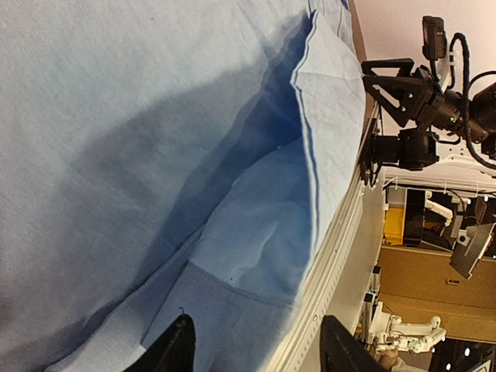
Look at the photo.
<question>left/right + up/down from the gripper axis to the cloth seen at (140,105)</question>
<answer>Move the gripper 5.4 centimetres to the left and 7.9 centimetres up.</answer>
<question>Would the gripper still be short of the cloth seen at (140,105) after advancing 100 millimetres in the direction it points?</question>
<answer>No</answer>
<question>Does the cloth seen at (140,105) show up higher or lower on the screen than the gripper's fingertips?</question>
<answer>In the frame, the cloth seen at (140,105) appears higher than the gripper's fingertips.</answer>
